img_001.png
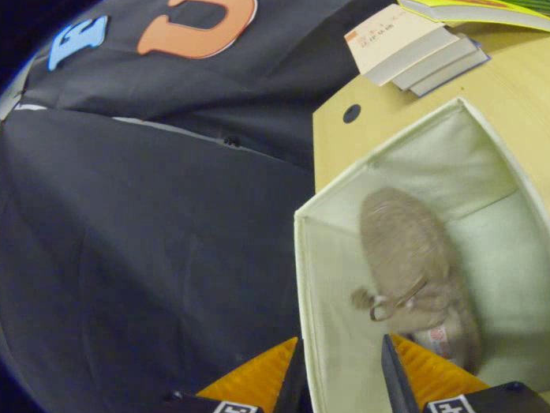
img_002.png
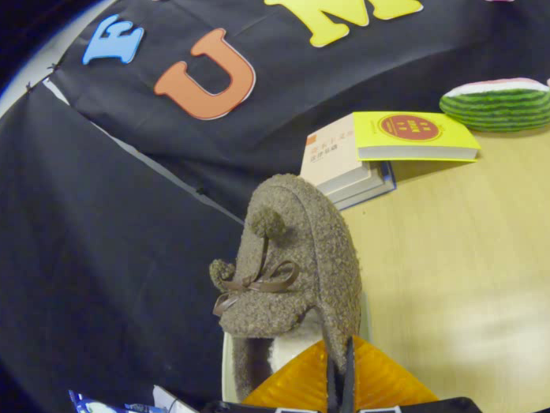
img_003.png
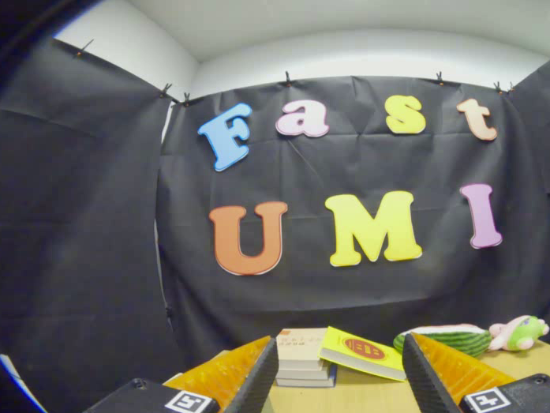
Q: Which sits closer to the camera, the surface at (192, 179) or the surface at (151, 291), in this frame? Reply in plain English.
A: Between the surface at (192, 179) and the surface at (151, 291), the one more in the foreground is the surface at (151, 291).
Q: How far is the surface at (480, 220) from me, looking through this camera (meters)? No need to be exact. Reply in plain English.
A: Relative to the camera, the surface at (480, 220) sits at a depth of 0.81 m.
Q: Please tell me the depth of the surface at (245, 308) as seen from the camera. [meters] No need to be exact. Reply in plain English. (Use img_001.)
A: The estimated depth of the surface at (245, 308) from the camera is 0.74 m.
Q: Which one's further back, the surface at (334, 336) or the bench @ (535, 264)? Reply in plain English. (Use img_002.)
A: Comparing the bench @ (535, 264) and the surface at (334, 336), the more distant object is the bench @ (535, 264).
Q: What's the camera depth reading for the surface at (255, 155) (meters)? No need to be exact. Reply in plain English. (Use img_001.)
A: From where the picture was taken, the surface at (255, 155) is about 0.88 m away.
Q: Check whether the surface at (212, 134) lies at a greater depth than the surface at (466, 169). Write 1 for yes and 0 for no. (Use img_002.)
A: 1
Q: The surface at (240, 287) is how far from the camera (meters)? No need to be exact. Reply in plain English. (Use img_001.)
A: By my estimate, the surface at (240, 287) is 0.75 m from the camera.
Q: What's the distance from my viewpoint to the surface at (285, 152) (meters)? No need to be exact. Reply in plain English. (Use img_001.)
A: From where the picture was taken, the surface at (285, 152) is about 0.97 m away.
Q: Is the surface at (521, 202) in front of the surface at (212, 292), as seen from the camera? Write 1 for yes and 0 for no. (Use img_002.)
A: 1
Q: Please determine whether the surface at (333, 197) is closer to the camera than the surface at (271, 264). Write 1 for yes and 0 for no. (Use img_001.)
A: 1
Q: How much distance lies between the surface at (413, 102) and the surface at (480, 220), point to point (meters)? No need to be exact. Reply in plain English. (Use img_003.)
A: Between the surface at (413, 102) and the surface at (480, 220), the distance is 0.73 m.
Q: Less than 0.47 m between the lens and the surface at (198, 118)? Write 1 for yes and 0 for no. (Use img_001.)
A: 0
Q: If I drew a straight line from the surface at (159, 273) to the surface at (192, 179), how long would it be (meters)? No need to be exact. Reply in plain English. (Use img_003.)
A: Taking depth into account, the surface at (159, 273) and the surface at (192, 179) are 0.50 m apart.
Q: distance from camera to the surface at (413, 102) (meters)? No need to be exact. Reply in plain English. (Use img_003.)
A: Measured from the camera, the surface at (413, 102) is 1.05 m away.
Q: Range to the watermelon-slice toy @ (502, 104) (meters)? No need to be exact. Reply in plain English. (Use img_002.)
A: Relative to the camera, the watermelon-slice toy @ (502, 104) sits at a depth of 0.33 m.
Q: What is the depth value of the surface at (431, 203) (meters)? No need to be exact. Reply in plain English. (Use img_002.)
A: The depth of the surface at (431, 203) is 0.45 m.
